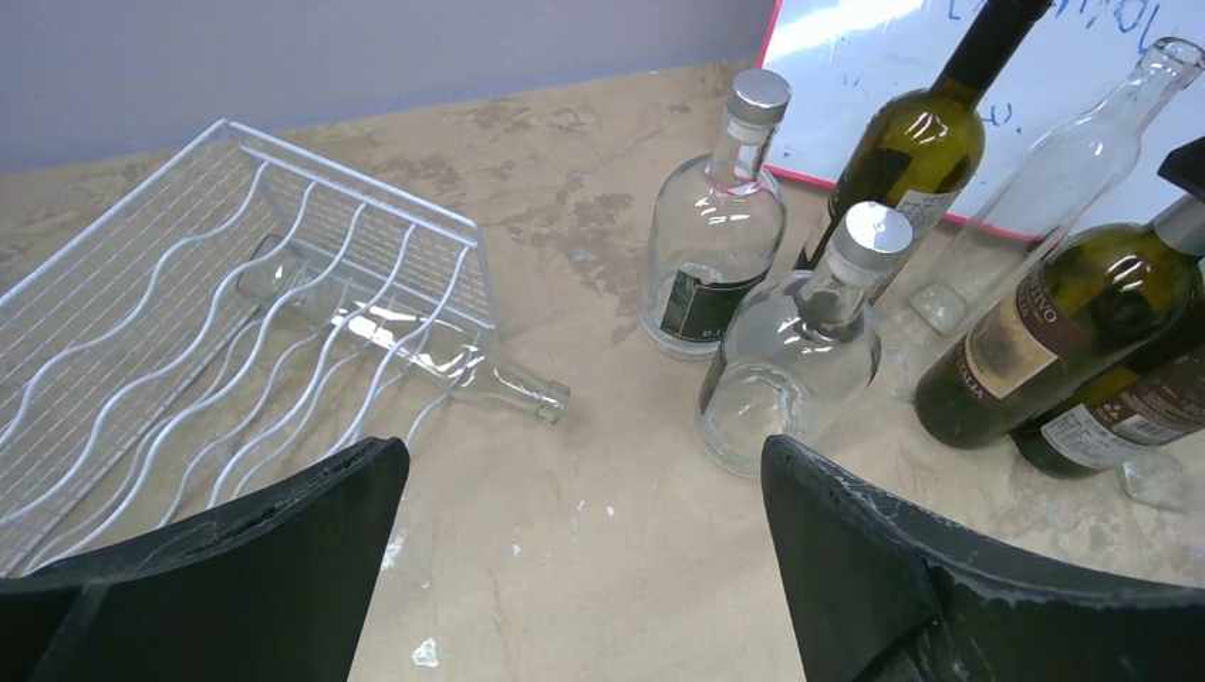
Query: What depth does the camera see the brown label @ (x=1022, y=334) at?
[A] 138 cm
[B] 73 cm
[C] 262 cm
[D] 38 cm
Result: [D]
Query: Does a 3 cm opening suffice to grasp the brown label @ (x=1022, y=334) across its width?
[A] No
[B] Yes
Result: [A]
Query: The brown label @ (x=1022, y=334) is how far from the rack @ (x=211, y=391)?
[A] 12 cm
[B] 34 cm
[C] 58 cm
[D] 20 cm
Result: [C]
Query: Estimate the camera's range to the dark green wine bottle @ (x=918, y=152).
[A] 77 cm
[B] 159 cm
[C] 18 cm
[D] 37 cm
Result: [D]
Query: Give me the depth of the rack.
[A] 81 cm
[B] 141 cm
[C] 47 cm
Result: [C]
